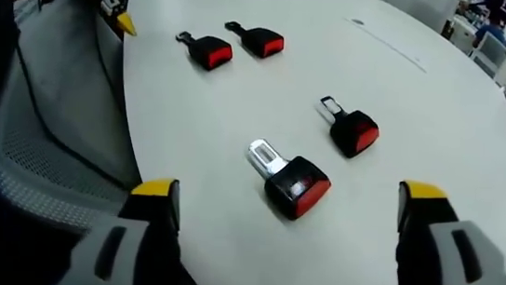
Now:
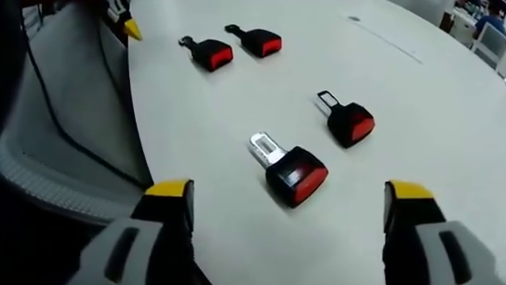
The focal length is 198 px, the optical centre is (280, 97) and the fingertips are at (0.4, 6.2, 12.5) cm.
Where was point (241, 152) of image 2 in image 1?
[239, 159]
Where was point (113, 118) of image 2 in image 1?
[105, 118]
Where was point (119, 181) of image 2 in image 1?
[109, 187]
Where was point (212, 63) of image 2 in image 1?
[210, 62]
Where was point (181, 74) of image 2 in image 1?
[178, 73]
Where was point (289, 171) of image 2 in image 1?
[290, 183]
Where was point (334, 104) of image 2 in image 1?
[338, 111]
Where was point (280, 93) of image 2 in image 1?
[281, 97]
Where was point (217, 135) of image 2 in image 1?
[213, 140]
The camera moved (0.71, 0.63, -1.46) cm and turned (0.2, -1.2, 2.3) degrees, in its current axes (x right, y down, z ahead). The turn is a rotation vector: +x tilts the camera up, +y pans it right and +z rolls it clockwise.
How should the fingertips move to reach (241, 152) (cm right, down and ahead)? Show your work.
Same point in image 1: (239, 159)
Lens distortion: small
Corrected for the turn = (239, 159) rotated by (-0.2, 1.2, -2.3) degrees = (246, 161)
Disparity in y = 161 - 152 = 9 px, too small to triangulate
Depth: about 21.2 cm
Right of the camera: about -4.3 cm
Down from the camera: about 6.1 cm
Offset = (right, down, depth) - fingertips = (-4.3, 6.1, 21.2) - (0.4, 6.2, 12.5) = (-4.7, -0.1, 8.7) cm
Between the fingers? no
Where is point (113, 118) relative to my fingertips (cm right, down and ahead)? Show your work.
Same point in image 1: (105, 118)
Lens distortion: too large to triangulate
Depth: about 20.5 cm
Right of the camera: about -23.5 cm
Down from the camera: about 3.0 cm
Offset = (right, down, depth) - fingertips = (-23.5, 3.0, 20.5) - (0.4, 6.2, 12.5) = (-23.9, -3.2, 8.0) cm
Between the fingers? no
